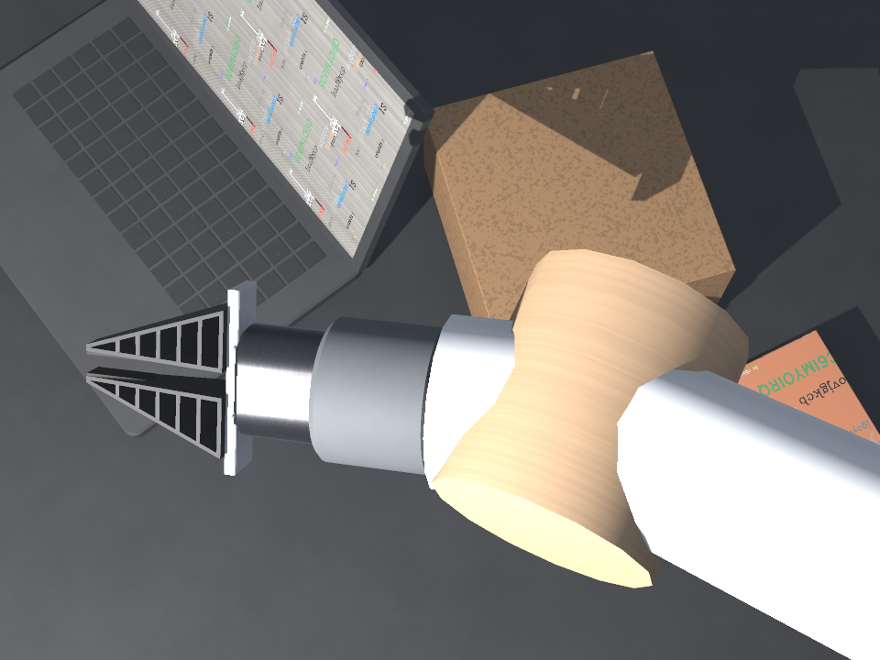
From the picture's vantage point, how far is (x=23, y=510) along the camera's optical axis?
1.070 metres

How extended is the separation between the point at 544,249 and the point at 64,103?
0.409m

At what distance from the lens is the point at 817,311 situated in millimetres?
1119

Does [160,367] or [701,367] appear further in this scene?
[160,367]

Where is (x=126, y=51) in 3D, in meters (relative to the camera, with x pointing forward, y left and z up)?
(1.175, 0.250, 0.222)

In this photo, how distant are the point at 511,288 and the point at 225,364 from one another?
356 millimetres

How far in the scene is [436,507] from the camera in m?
1.071

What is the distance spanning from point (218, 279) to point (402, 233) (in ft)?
0.477

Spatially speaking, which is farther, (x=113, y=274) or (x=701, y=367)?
(x=113, y=274)

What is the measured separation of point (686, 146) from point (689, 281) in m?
0.103

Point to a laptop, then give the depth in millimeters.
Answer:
(196,166), 1142 millimeters

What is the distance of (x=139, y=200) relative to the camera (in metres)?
1.133

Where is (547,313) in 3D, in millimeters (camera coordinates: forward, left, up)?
(656, -48, 7)

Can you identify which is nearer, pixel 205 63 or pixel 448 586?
pixel 448 586

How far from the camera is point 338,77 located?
3.328 ft

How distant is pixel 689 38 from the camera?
3.913 ft

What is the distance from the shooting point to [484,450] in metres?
0.635

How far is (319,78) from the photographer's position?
1.033 m
